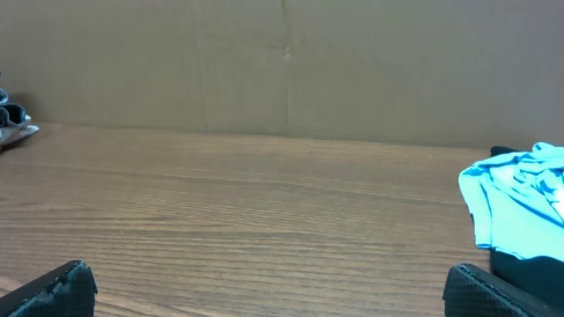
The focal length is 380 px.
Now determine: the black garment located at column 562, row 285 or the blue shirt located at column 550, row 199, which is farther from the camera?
the blue shirt

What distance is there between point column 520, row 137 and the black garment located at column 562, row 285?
34.8 centimeters

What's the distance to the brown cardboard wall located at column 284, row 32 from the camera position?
58.6 centimeters

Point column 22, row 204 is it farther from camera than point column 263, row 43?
no

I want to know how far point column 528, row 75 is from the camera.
56.1 centimeters

